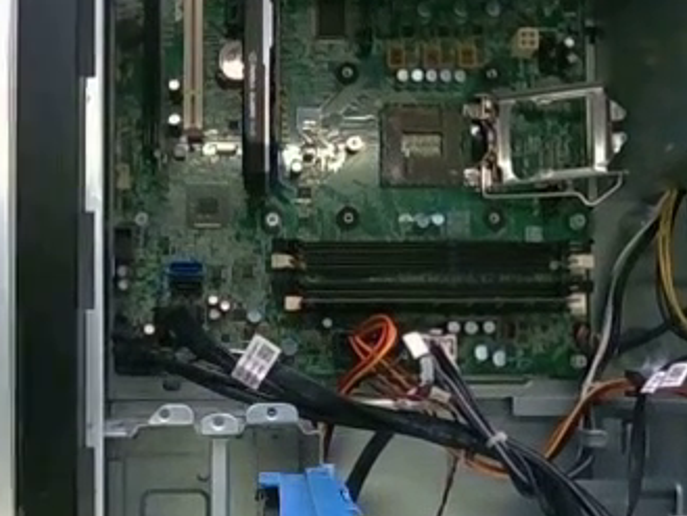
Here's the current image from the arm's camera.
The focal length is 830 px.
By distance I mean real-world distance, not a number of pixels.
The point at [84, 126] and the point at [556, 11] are 28.4 cm apart.
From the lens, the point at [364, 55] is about 44.4 cm away.
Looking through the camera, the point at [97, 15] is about 27.7 cm away.
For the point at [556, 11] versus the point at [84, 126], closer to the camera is the point at [84, 126].
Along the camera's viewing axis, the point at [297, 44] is 44.3 cm out.
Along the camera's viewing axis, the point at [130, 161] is 42.2 cm out.
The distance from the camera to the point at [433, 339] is 40.4 cm.
